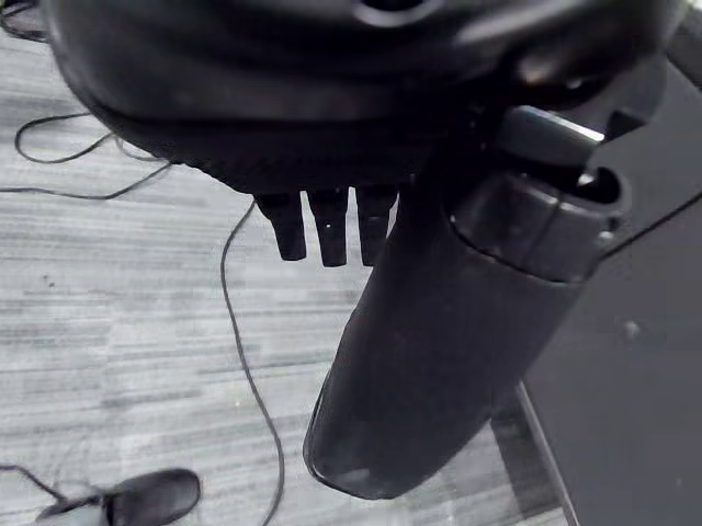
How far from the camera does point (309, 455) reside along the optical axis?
0.116 metres

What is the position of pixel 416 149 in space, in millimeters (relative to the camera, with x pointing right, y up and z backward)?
(9, 24, -63)

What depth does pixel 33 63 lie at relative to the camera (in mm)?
800

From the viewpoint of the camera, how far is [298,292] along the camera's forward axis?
77.2cm

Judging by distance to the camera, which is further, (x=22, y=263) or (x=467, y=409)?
(x=22, y=263)

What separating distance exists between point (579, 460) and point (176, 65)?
19.38 inches

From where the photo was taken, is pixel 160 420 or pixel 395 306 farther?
pixel 160 420

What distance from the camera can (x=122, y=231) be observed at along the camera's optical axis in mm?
679

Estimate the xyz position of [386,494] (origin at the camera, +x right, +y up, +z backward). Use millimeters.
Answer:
(7, -76, -116)

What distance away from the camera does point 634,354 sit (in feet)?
1.102

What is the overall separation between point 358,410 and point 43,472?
0.631 metres

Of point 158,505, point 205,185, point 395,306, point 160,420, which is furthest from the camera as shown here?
point 205,185

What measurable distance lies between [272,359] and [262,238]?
30.5 centimetres

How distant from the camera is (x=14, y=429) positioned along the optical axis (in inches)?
18.36

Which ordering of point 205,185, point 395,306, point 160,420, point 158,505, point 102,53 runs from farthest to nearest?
point 205,185
point 160,420
point 158,505
point 395,306
point 102,53

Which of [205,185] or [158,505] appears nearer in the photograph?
[158,505]

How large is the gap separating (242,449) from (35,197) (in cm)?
63.7

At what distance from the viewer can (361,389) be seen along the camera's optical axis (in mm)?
86

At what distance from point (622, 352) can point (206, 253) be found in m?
0.737

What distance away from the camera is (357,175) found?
7.4 cm

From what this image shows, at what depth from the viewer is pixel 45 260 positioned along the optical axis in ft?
1.952

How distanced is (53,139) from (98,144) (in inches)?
3.27

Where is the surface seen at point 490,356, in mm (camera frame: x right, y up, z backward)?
(26, -17, -70)
